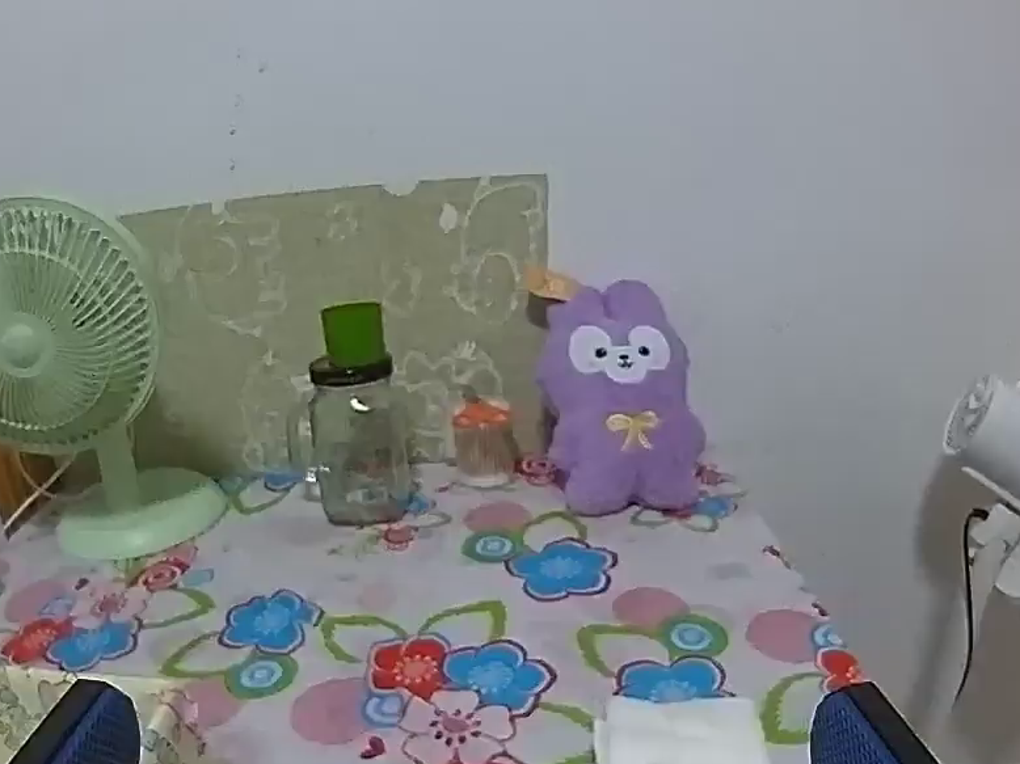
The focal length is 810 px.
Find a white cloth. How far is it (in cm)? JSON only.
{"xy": [703, 746], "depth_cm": 37.8}
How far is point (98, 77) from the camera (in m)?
0.69
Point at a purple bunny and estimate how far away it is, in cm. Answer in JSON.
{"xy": [629, 438], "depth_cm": 67.8}
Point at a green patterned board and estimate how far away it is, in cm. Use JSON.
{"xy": [244, 271], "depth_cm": 76.8}
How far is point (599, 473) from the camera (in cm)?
68.3
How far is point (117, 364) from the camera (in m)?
0.59
